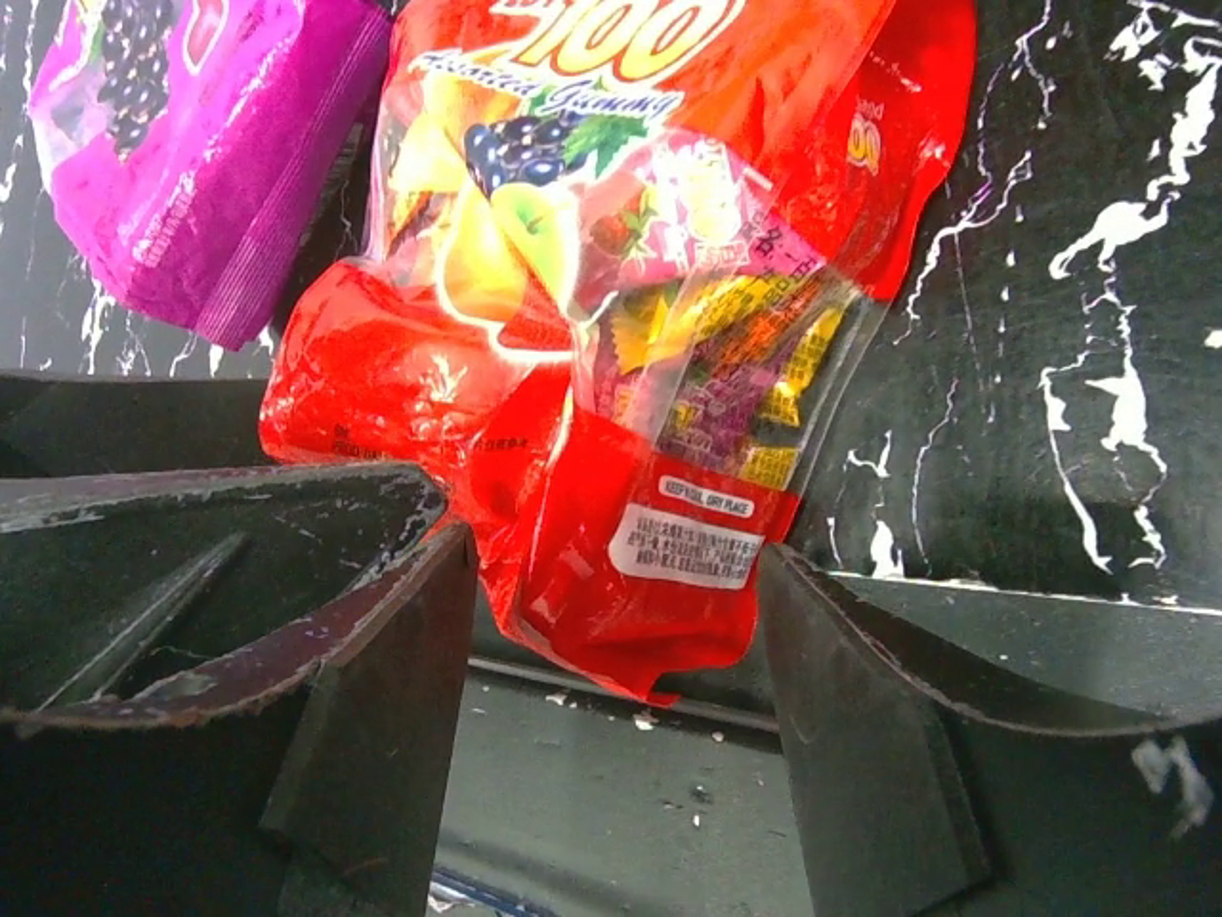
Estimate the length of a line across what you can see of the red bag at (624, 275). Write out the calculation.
Real size ≈ 13.1 cm
Endpoints: (375, 170), (850, 370)
Size in the image = √((850 - 375)² + (370 - 170)²) = 515 px
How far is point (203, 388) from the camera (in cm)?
19.4
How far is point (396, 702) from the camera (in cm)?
9.9
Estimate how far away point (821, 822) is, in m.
0.10
